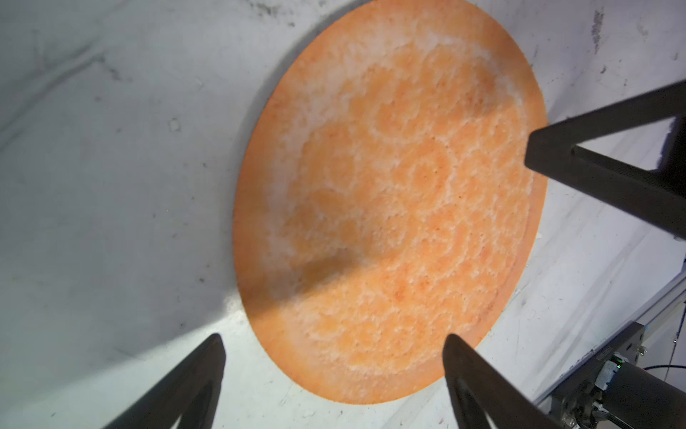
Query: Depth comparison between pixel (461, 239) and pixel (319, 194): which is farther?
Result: pixel (461, 239)
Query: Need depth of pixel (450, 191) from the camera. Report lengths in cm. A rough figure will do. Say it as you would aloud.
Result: fourteen centimetres
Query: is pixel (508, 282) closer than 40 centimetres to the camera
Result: yep
